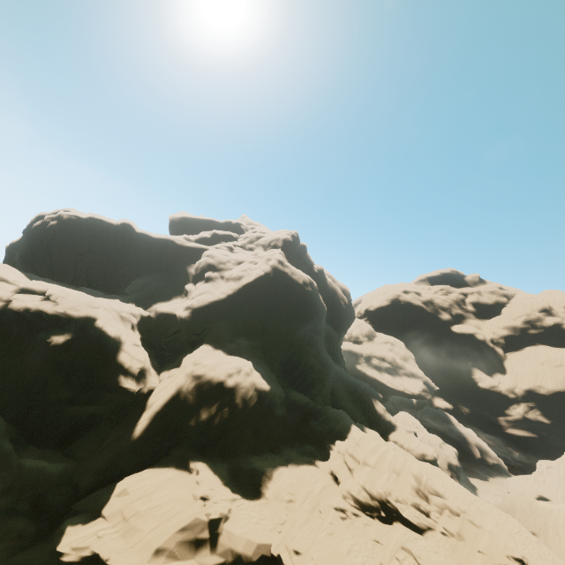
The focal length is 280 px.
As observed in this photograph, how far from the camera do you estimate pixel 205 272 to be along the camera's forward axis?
43.0 metres

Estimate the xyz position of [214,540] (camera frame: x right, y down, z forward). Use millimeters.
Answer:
(-4083, 15411, 16859)

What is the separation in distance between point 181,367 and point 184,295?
551 inches

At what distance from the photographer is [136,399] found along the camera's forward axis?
2614cm

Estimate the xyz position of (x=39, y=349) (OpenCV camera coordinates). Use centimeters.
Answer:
(-2018, 553, 2344)

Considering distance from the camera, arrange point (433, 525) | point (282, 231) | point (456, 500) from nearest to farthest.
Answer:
point (433, 525)
point (456, 500)
point (282, 231)

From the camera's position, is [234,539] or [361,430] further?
[361,430]

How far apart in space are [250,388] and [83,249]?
35429mm

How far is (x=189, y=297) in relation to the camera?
38.3 meters

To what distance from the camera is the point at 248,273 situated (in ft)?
137

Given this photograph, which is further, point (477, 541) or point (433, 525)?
point (433, 525)

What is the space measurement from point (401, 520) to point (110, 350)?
2543cm

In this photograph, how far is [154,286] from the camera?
39.9m

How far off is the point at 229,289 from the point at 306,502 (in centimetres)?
2522

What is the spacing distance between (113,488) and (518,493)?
7142cm

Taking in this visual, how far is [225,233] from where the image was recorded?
57500 mm

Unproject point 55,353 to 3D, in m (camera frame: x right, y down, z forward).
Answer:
(-17.97, 5.62, 22.33)

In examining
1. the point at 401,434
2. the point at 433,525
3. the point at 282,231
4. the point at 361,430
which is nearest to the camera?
the point at 433,525

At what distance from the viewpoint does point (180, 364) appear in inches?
1163

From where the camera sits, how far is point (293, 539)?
17250 mm

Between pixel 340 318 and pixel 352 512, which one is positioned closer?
pixel 352 512

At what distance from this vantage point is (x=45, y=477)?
1931 centimetres

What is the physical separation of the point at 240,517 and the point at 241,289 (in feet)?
83.4
